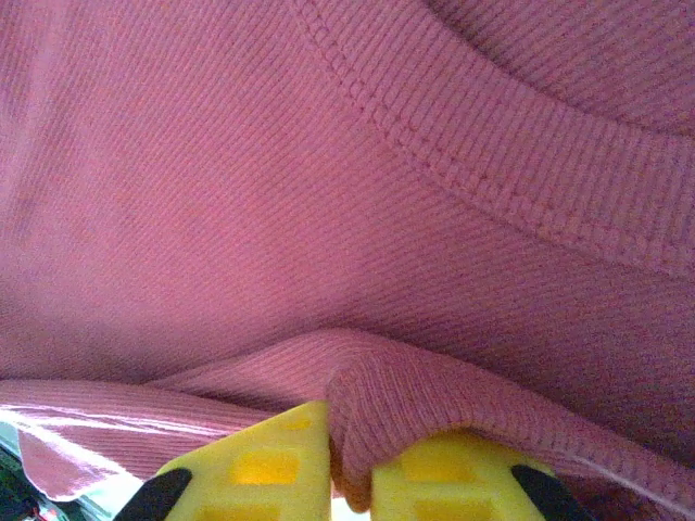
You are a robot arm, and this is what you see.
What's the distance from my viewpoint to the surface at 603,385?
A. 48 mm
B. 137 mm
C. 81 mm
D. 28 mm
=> C.
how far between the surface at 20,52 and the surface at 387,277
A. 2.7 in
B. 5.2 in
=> B.
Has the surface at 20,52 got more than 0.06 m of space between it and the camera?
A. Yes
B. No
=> A.
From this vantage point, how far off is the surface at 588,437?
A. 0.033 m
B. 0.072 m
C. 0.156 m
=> B.
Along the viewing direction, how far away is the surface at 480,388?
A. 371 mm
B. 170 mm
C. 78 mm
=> C.
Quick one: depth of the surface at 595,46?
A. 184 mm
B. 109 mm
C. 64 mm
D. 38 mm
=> C.
